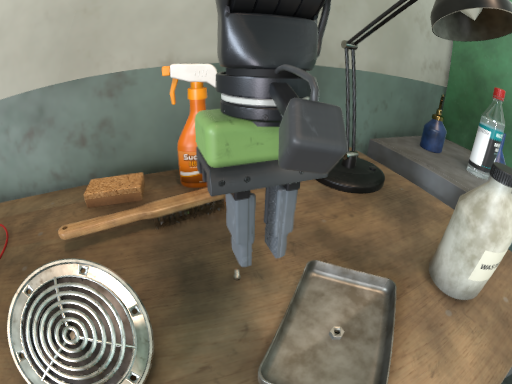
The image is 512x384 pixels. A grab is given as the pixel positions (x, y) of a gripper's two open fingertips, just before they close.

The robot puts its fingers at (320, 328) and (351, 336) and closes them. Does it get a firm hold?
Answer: Yes

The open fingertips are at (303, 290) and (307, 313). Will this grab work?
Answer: No

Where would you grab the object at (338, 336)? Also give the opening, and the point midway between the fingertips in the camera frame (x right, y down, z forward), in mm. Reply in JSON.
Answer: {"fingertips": [[319, 328], [350, 342]], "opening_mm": 35, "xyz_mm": [79, 143, 230]}

